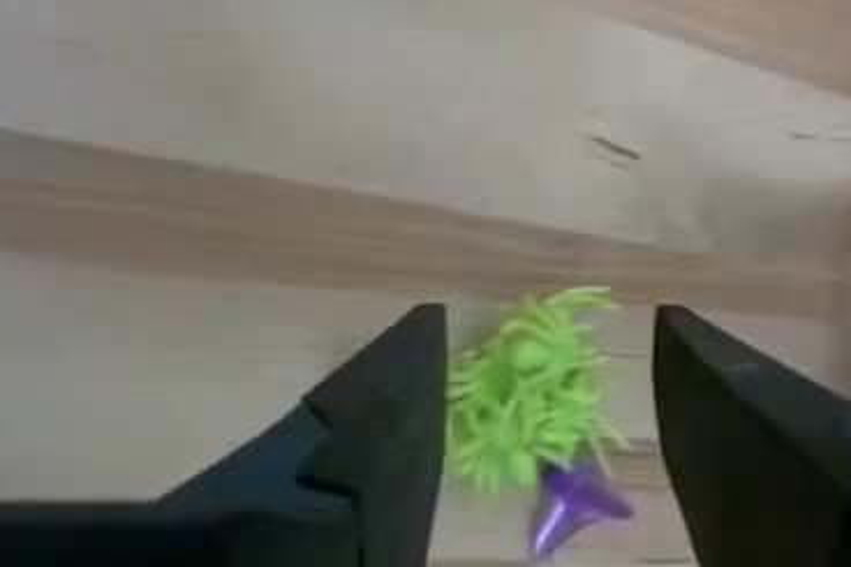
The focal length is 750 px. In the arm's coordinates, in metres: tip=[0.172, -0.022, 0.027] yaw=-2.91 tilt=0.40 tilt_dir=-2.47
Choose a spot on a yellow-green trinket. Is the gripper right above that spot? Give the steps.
Yellow-green trinket: at (535, 383)
Spot straight below the gripper: (473, 275)
Offset right in the picture: about 0.012 m
Offset up in the picture: about -0.023 m
Picture right, in the arm's axes = (cos(yaw), sin(yaw)) = (cos(-2.91), sin(-2.91)) = (-0.973, -0.230)
Picture up, in the arm's axes = (-sin(yaw), cos(yaw)) = (0.230, -0.973)
Move = offset right * picture right + offset up * picture up = 0.012 * (-0.973, -0.230) + (-0.023) * (0.230, -0.973) = (-0.017, 0.020) m
New position = tip + move = (0.172, -0.022) + (-0.017, 0.020) = (0.155, -0.002) m
Length of the move = sqrt((-0.017)^2 + 0.020^2) = 0.026 m
Lined up (within 0.02 m)? 0.026 >= 0.02, so no
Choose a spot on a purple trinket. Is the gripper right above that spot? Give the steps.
Purple trinket: at (574, 501)
Spot straight below the gripper: (473, 275)
Offset right in the picture: about 0.023 m
Offset up in the picture: about -0.053 m
Picture right, in the arm's axes = (cos(yaw), sin(yaw)) = (cos(-2.91), sin(-2.91)) = (-0.973, -0.230)
Picture up, in the arm's axes = (-sin(yaw), cos(yaw)) = (0.230, -0.973)
Move = offset right * picture right + offset up * picture up = 0.023 * (-0.973, -0.230) + (-0.053) * (0.230, -0.973) = (-0.035, 0.046) m
New position = tip + move = (0.172, -0.022) + (-0.035, 0.046) = (0.137, 0.024) m
Length of the move = sqrt((-0.035)^2 + 0.046^2) = 0.058 m
Lined up (within 0.02 m)? 0.058 >= 0.02, so no
